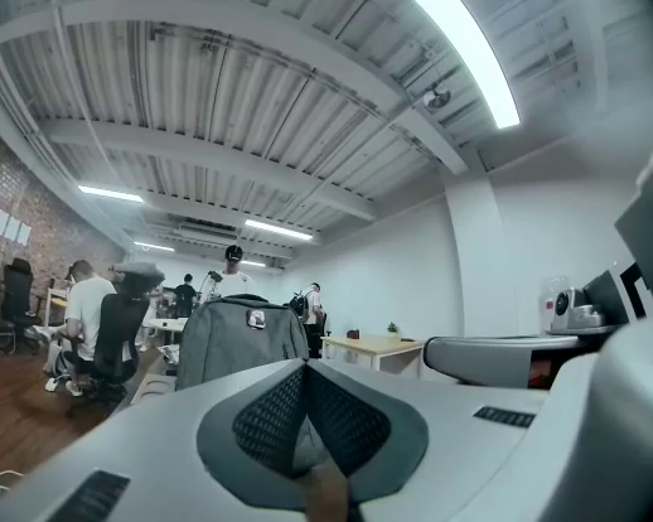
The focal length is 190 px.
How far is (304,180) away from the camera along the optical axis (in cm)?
255.4

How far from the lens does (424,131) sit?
1465 mm

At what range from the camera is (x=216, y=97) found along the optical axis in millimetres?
1342

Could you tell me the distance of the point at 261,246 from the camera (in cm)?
502.4

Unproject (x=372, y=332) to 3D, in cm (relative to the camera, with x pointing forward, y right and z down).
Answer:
(300.9, 76.5, 116.4)

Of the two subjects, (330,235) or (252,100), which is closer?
(252,100)

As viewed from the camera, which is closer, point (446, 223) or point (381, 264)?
point (446, 223)

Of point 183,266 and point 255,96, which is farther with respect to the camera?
point 183,266

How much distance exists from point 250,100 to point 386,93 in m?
1.278

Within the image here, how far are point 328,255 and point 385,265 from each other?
5.207 ft

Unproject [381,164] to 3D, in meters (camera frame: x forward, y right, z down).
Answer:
(2.425, 0.769, -1.312)

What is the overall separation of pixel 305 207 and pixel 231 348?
345.5cm

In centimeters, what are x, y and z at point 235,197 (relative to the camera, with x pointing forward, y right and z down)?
(313.6, -165.2, -117.3)

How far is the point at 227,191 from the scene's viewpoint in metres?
2.921

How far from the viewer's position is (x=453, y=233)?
86.94 inches

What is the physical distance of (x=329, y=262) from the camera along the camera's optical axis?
13.990 feet

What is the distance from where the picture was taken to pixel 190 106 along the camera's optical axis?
1.359 m

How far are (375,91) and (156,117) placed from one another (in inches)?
91.20

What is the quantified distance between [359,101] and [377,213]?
1.937m

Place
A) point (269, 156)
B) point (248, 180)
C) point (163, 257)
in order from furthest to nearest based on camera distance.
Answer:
point (163, 257), point (248, 180), point (269, 156)

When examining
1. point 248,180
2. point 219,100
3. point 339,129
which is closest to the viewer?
point 219,100

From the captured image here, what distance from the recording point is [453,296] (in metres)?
2.104

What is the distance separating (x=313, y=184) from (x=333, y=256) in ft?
6.145
